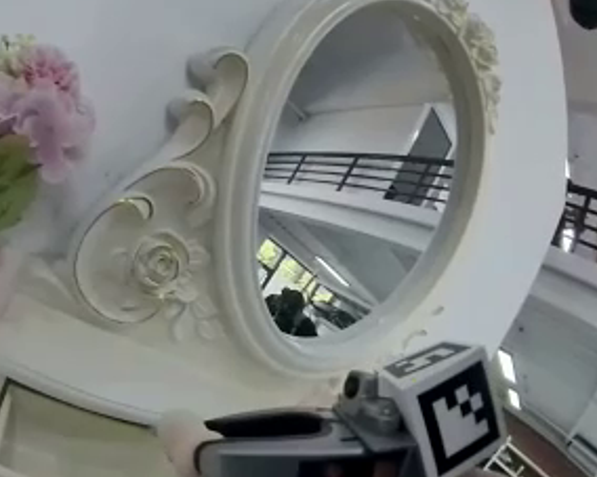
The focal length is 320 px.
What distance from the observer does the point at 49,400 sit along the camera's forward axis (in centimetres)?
16.7

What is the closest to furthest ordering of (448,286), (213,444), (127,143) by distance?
(213,444)
(127,143)
(448,286)

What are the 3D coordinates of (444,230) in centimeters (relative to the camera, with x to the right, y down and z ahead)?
(29.8, -2.6, 69.7)

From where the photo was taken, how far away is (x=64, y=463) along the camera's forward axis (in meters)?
0.161

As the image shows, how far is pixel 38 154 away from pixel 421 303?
0.642m

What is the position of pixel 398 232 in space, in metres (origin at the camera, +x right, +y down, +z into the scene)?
(1.259, -0.102, 4.353)

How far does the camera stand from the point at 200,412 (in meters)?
0.268

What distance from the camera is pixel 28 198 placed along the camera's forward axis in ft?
0.639

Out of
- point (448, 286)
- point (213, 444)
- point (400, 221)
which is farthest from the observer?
point (400, 221)

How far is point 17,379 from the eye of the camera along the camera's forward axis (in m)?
0.139

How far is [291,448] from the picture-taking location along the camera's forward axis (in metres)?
0.164

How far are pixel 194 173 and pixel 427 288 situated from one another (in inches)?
20.08

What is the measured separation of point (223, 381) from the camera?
400mm

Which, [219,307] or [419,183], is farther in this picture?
[419,183]

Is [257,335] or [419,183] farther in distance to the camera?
[419,183]

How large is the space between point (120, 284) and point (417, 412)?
285mm

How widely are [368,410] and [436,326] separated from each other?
0.575m

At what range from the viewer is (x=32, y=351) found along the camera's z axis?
16.7cm

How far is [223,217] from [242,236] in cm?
3.2

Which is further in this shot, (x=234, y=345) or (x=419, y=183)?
(x=419, y=183)

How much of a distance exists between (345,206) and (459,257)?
4315 mm

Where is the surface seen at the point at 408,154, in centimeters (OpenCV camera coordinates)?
(164.2, -125.3, 511.4)

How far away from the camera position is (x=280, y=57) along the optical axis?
0.353m
